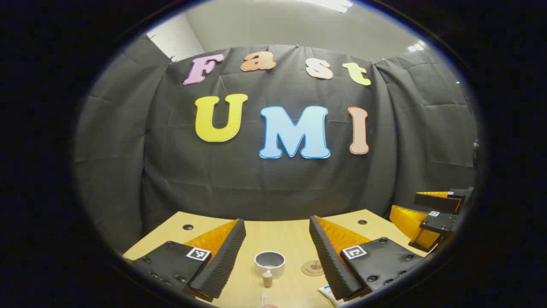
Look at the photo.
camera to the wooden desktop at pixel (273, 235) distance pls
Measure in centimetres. 49 cm
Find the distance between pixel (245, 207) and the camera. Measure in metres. 0.60 m
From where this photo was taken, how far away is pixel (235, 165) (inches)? 23 in
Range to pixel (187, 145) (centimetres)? 58 cm
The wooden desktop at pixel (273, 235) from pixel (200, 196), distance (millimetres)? 420 mm
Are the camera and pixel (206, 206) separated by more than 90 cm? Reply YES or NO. NO
